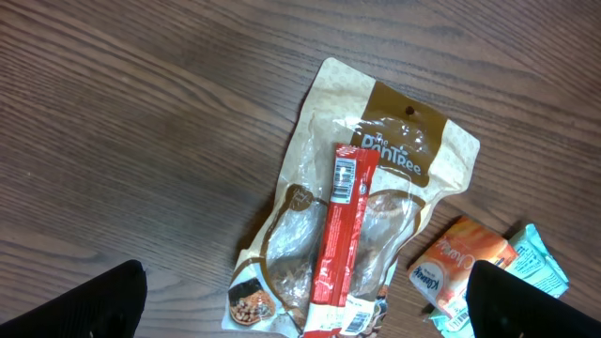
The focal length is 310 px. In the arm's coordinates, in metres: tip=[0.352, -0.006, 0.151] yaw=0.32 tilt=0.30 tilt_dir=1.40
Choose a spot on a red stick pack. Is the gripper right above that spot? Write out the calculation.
Red stick pack: pixel (355, 159)
Going straight down, the gripper lands at: (272, 173)
Gap right in the picture ≈ 0.058 m
Gap up in the picture ≈ 0.017 m
Picture right, in the arm's axes = (cos(yaw), sin(yaw)) = (cos(0.32), sin(0.32)) = (0.949, 0.315)
Picture up, in the arm's axes = (-sin(yaw), cos(yaw)) = (-0.315, 0.949)
Move = gap right × picture right + gap up × picture up = 0.058 × (0.949, 0.315) + 0.017 × (-0.315, 0.949) = (0.050, 0.034) m
Goal = tip + move = (0.352, -0.006) + (0.050, 0.034) = (0.402, 0.028) m
Length of the move = √(0.050² + 0.034²) = 0.060 m
Lined up (within 0.02 m)? 0.060 ≥ 0.02, so no
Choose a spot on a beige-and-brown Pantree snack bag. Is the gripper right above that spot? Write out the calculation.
Beige-and-brown Pantree snack bag: pixel (358, 114)
Going straight down, the gripper lands at: (272, 173)
Gap right in the picture ≈ 0.063 m
Gap up in the picture ≈ 0.048 m
Picture right, in the arm's axes = (cos(yaw), sin(yaw)) = (cos(0.32), sin(0.32)) = (0.949, 0.315)
Picture up, in the arm's axes = (-sin(yaw), cos(yaw)) = (-0.315, 0.949)
Move = gap right × picture right + gap up × picture up = 0.063 × (0.949, 0.315) + 0.048 × (-0.315, 0.949) = (0.045, 0.065) m
Goal = tip + move = (0.352, -0.006) + (0.045, 0.065) = (0.397, 0.059) m
Length of the move = √(0.045² + 0.065²) = 0.079 m
Lined up (within 0.02 m)? 0.079 ≥ 0.02, so no
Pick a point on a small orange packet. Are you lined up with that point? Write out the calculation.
Small orange packet: pixel (468, 243)
Going straight down, the gripper lands at: (272, 173)
Gap right in the picture ≈ 0.159 m
Gap up in the picture ≈ -0.055 m
Picture right, in the arm's axes = (cos(yaw), sin(yaw)) = (cos(0.32), sin(0.32)) = (0.949, 0.315)
Picture up, in the arm's axes = (-sin(yaw), cos(yaw)) = (-0.315, 0.949)
Move = gap right × picture right + gap up × picture up = 0.159 × (0.949, 0.315) + (-0.055) × (-0.315, 0.949) = (0.168, -0.002) m
Goal = tip + move = (0.352, -0.006) + (0.168, -0.002) = (0.520, -0.008) m
Length of the move = √(0.168² + (-0.002)²) = 0.168 m
Lined up (within 0.02 m)? 0.168 ≥ 0.02, so no
